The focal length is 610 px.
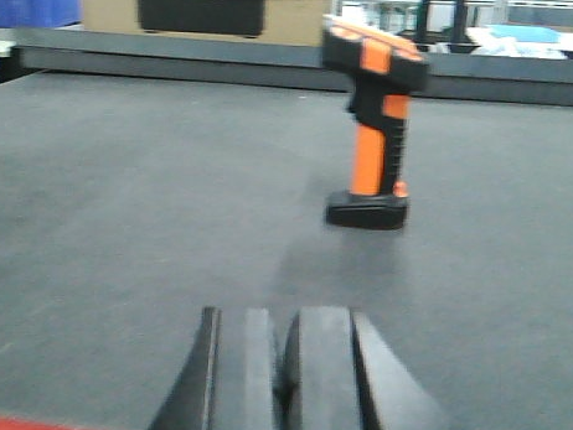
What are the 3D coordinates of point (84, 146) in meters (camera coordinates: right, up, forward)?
(-0.257, 0.087, 0.778)

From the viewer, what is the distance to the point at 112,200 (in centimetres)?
61.9

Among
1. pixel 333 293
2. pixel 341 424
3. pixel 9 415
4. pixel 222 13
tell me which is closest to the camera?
pixel 341 424

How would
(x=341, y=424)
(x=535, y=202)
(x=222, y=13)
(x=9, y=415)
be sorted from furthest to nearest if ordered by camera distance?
(x=222, y=13)
(x=535, y=202)
(x=9, y=415)
(x=341, y=424)

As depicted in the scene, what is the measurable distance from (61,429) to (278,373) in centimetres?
27.0

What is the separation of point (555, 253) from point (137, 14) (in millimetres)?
925

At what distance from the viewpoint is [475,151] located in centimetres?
80.9

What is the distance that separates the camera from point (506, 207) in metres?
0.633

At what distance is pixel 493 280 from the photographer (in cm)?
49.2

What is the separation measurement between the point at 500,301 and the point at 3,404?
1.113 ft

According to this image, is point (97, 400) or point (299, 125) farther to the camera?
point (299, 125)

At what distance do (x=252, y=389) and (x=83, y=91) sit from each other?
108.2 cm

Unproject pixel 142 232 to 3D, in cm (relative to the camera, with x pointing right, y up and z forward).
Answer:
(-13.0, -1.6, 55.3)

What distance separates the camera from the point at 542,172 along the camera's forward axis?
73.7cm

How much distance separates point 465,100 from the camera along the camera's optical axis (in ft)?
3.574

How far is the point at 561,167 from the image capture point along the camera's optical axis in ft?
2.487

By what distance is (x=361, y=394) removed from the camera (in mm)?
89

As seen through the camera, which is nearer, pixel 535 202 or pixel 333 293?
pixel 333 293

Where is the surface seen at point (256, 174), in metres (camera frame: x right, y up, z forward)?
(-0.035, 0.047, 0.704)

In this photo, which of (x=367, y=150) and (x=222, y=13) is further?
(x=222, y=13)

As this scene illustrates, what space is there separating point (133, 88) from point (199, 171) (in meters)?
0.478

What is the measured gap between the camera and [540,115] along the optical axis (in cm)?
99.9

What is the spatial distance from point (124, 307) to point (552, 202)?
456 millimetres
